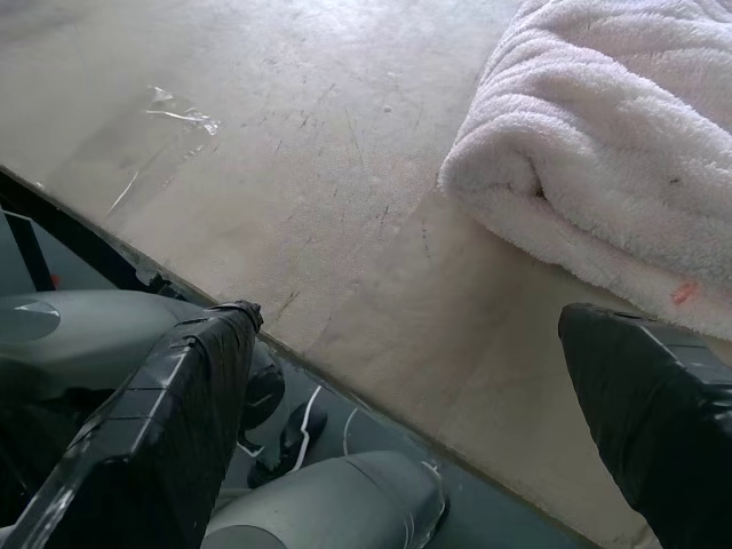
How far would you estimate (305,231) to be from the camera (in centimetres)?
17.6

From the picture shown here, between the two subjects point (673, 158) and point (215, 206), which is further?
point (215, 206)

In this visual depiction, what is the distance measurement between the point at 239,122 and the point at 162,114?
1.70 inches

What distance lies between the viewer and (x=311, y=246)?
0.172 meters

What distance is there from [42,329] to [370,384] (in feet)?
0.795

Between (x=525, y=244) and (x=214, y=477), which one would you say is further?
(x=525, y=244)

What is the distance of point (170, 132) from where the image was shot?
0.217 metres

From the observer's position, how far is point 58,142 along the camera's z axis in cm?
22.5

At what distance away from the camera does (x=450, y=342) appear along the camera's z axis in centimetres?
14.3

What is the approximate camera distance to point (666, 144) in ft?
0.335

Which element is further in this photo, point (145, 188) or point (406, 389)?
point (145, 188)

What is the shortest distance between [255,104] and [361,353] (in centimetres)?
13.3

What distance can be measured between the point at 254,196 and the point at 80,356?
0.629ft

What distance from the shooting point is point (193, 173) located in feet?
0.662

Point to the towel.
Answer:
[617,150]

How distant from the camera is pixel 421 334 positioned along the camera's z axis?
14.6 centimetres

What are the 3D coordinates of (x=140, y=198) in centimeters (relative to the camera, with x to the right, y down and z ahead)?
(-9.5, -3.4, 20.0)

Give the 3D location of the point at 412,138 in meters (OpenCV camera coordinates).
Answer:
(0.022, -0.056, 0.188)
